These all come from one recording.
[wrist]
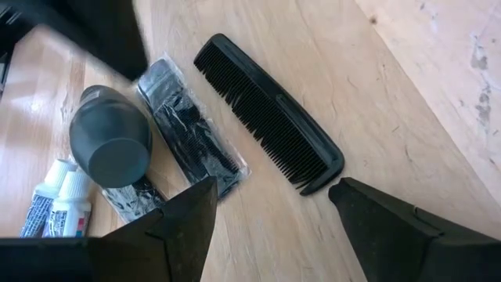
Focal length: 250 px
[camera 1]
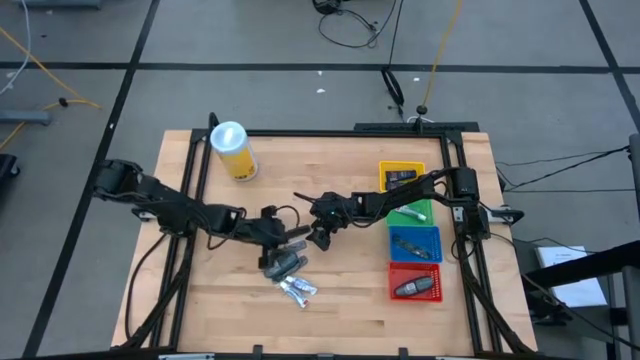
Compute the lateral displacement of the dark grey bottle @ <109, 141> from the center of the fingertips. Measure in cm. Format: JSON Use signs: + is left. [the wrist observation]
{"left_cm": 8.5}

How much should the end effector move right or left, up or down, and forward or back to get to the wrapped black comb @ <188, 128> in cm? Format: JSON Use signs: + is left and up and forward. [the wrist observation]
{"left_cm": 5.1, "up_cm": 0.7, "forward_cm": 5.8}

